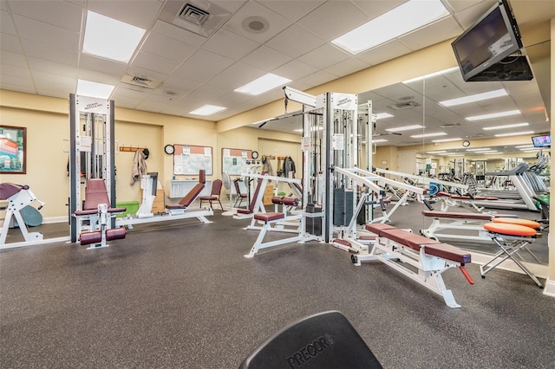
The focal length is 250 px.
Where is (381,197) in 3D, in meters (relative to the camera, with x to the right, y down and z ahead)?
(1.23, 0.15, 2.99)

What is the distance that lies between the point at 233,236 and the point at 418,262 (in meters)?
2.98

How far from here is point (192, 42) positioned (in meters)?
3.57

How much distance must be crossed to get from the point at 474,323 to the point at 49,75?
22.5ft

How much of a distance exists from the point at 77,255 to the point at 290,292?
2.99 metres

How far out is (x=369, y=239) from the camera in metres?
3.57

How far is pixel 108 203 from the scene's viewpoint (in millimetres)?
4051

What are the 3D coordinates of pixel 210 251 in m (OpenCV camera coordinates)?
(-0.94, 0.94, 3.54)

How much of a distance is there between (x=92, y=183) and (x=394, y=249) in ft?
14.9

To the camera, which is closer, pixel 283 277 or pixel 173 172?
pixel 283 277

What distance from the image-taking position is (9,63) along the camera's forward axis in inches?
162

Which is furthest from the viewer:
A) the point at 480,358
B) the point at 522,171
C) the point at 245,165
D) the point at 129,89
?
the point at 245,165

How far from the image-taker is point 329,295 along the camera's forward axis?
2.19 meters

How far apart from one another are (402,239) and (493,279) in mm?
1142

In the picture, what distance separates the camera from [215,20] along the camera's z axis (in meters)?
3.05

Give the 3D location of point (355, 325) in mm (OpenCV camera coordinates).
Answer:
(544, 987, 1766)

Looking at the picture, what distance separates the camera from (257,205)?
17.1 feet

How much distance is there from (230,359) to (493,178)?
403 cm

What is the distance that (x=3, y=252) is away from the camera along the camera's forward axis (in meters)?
3.47

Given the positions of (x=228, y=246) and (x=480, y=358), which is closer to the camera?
(x=480, y=358)

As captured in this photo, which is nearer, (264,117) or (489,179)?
(489,179)

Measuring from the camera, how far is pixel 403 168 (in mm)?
4457

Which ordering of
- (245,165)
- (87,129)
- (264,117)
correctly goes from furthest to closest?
(245,165)
(264,117)
(87,129)
